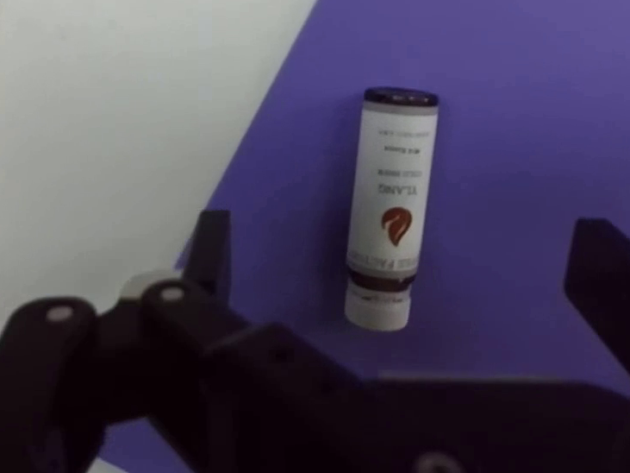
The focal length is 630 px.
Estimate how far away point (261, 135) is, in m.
0.218
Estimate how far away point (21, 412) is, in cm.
8.6
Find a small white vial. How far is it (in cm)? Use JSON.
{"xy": [392, 188], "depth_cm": 19.6}
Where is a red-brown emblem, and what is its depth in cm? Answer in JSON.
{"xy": [397, 224], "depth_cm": 19.8}
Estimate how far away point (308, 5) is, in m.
0.209
